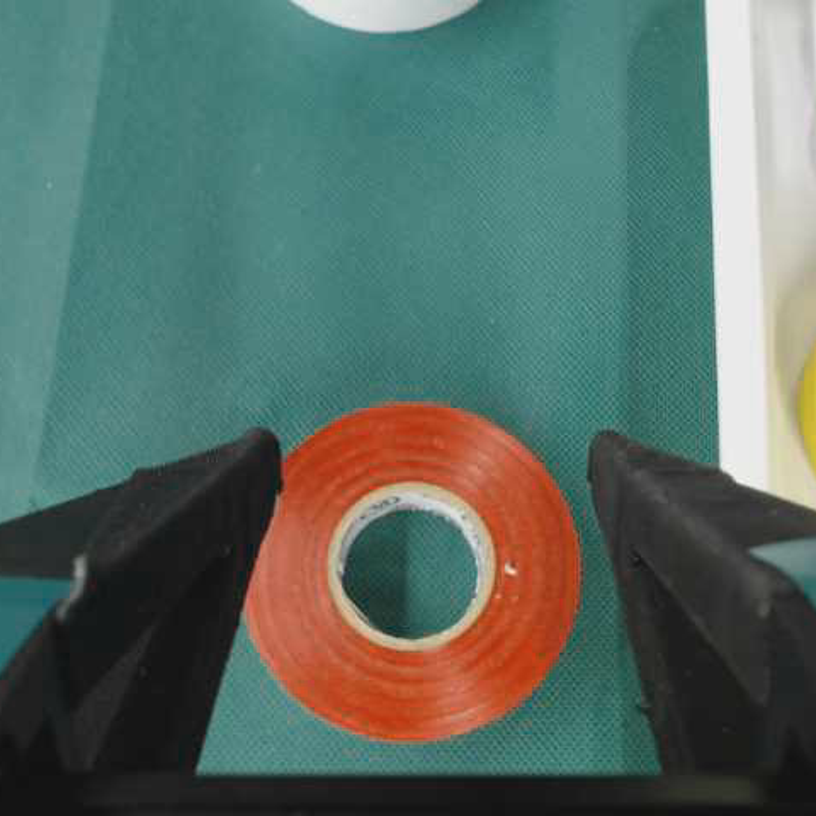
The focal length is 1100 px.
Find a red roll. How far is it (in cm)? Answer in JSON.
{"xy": [437, 459], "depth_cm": 24.8}
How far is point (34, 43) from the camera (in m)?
0.292
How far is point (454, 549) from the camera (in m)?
0.260
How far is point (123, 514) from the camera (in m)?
0.112
